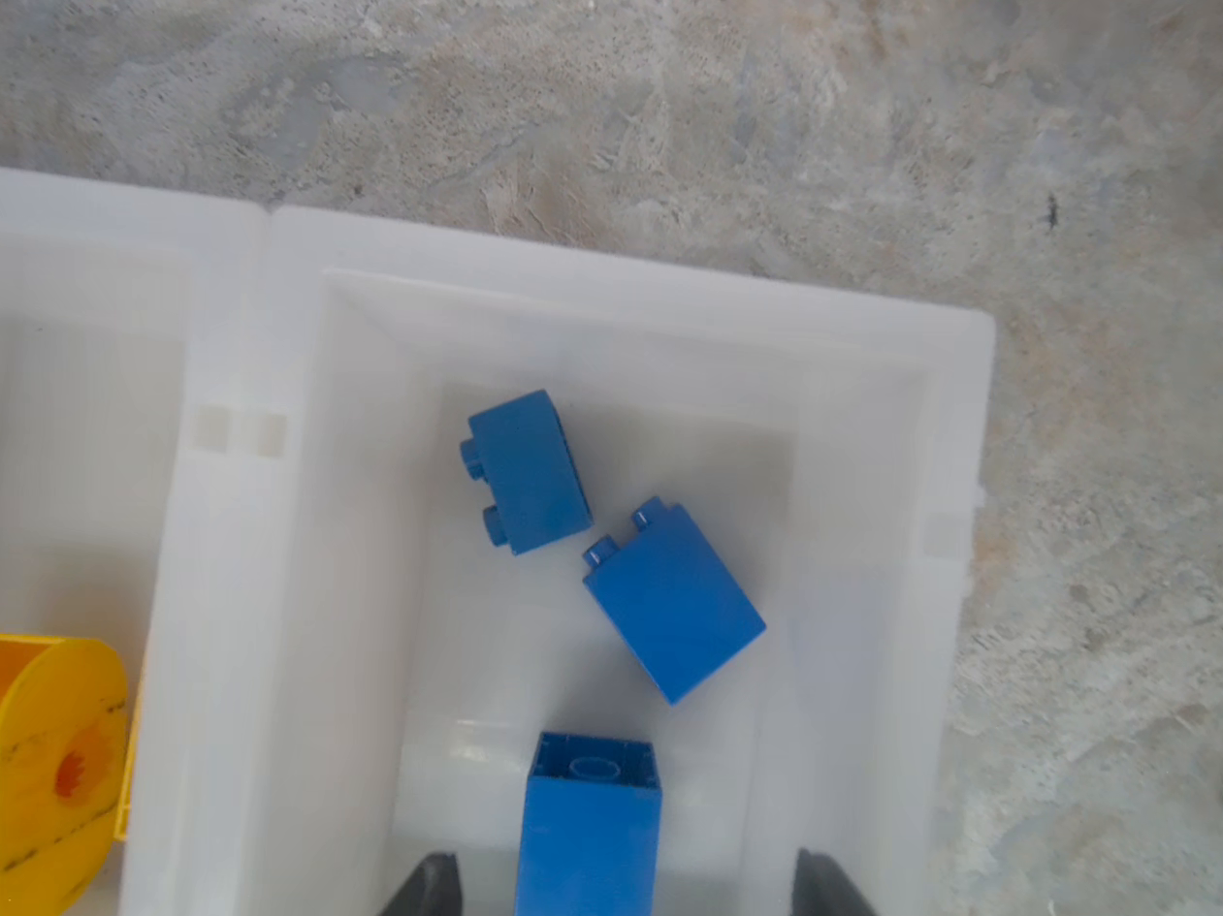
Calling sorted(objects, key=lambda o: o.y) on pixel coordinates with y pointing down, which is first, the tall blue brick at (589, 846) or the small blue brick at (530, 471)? The small blue brick
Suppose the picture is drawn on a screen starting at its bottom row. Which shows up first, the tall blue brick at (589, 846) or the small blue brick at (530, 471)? The tall blue brick
